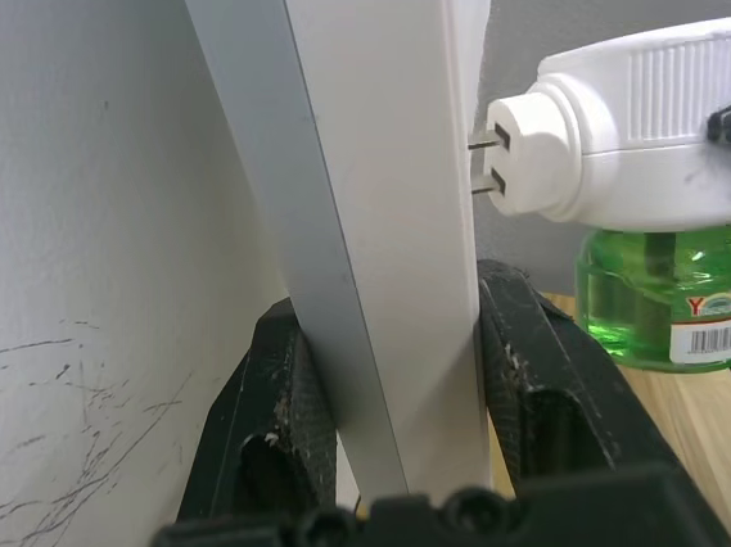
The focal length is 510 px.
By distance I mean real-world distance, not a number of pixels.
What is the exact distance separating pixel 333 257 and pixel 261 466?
0.093 ft

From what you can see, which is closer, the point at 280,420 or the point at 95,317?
the point at 280,420

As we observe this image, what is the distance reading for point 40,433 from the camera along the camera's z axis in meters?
0.093

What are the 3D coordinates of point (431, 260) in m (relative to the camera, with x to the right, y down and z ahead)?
(0.009, -0.002, 0.069)

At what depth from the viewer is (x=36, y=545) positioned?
3.65 inches

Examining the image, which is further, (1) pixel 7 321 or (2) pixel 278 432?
(1) pixel 7 321

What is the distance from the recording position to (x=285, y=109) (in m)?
0.061

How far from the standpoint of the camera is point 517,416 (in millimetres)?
64

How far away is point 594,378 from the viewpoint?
0.063 metres

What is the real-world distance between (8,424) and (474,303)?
0.269 feet

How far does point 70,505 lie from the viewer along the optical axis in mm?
99

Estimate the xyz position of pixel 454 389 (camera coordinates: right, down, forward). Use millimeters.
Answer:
(14, 18, 81)

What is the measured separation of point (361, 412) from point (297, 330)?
0.018 meters

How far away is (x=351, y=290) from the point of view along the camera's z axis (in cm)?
7.0

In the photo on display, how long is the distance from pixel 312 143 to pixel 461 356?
0.038 m

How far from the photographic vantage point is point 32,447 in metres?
0.092

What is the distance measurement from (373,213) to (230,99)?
0.023 metres

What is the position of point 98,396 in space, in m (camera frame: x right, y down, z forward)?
(-0.056, 0.026, 0.105)

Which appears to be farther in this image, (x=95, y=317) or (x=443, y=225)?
(x=95, y=317)

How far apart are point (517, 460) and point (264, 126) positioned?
0.055 meters

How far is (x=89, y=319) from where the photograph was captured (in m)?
0.102
